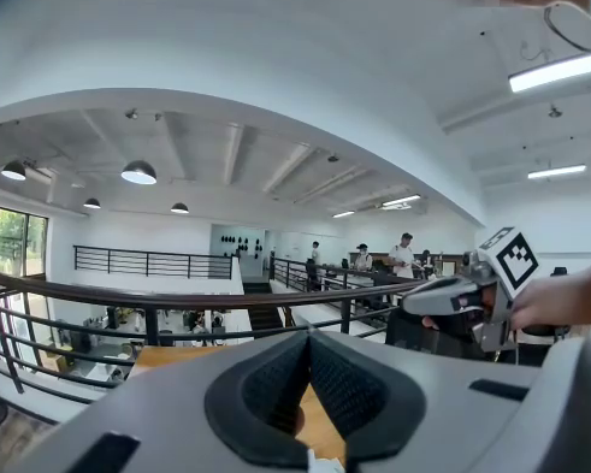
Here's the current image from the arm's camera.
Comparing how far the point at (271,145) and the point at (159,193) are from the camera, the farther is the point at (159,193).
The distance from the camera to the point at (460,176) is 8.5 feet.
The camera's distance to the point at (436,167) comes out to 7.0 feet.
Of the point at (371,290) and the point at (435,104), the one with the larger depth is the point at (435,104).
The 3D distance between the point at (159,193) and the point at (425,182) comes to 21.7 feet.
